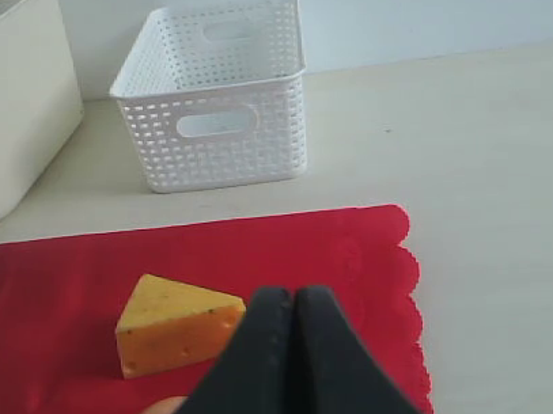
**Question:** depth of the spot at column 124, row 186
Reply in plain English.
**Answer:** Around 54.7 centimeters.

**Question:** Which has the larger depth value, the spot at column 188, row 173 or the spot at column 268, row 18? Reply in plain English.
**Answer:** The spot at column 268, row 18 is further away.

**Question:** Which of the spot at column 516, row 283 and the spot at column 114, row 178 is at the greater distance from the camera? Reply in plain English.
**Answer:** The spot at column 114, row 178, by depth.

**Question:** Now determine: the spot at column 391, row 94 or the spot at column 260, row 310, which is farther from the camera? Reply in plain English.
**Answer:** The spot at column 391, row 94, it's more distant.

